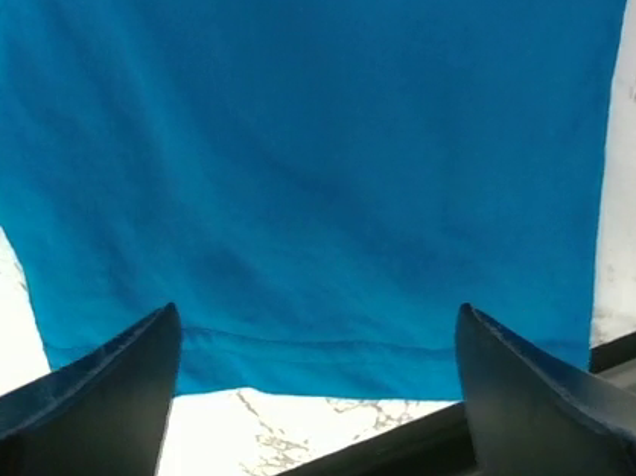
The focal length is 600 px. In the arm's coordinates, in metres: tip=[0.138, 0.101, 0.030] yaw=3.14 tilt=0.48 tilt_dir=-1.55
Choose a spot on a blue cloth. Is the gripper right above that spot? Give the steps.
Blue cloth: at (294, 108)
Going straight down, the gripper lands at: (318, 283)
Error right in the picture ≈ -0.005 m
Error up in the picture ≈ 0.049 m
Picture right, in the arm's axes = (cos(yaw), sin(yaw)) = (cos(3.14), sin(3.14)) = (-1.000, 0.002)
Picture up, in the arm's axes = (-sin(yaw), cos(yaw)) = (-0.002, -1.000)
Move = error right × picture right + error up × picture up = -0.005 × (-1.000, 0.002) + 0.049 × (-0.002, -1.000) = (0.005, -0.049) m
Goal = tip + move = (0.138, 0.101) + (0.005, -0.049) = (0.143, 0.052) m
Length of the move = √(0.005² + (-0.049)²) = 0.049 m
Lined up (within 0.02 m)? 0.049 ≥ 0.02, so no
